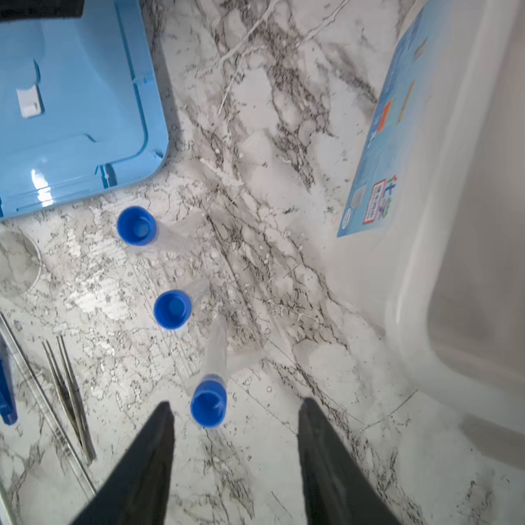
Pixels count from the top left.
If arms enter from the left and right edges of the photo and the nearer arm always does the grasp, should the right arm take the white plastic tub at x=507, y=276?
Yes.
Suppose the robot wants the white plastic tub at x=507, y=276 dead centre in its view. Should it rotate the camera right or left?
Right.
